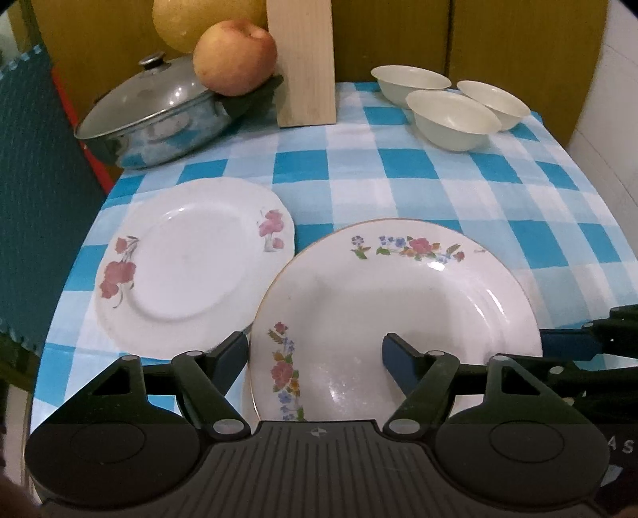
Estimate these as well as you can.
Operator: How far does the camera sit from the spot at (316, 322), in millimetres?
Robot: From the lens, the spot at (316, 322) is about 165 millimetres away.
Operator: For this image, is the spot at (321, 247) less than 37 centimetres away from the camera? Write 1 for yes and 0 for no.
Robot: 1
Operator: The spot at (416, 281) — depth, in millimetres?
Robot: The spot at (416, 281) has a depth from the camera of 176 millimetres.
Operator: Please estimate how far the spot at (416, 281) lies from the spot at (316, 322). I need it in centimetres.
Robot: Measured point to point, the spot at (416, 281) and the spot at (316, 322) are 6.5 centimetres apart.
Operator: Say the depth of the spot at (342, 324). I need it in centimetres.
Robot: The z-distance from the camera to the spot at (342, 324) is 16.5 centimetres.
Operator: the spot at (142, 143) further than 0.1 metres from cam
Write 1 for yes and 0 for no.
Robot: 1
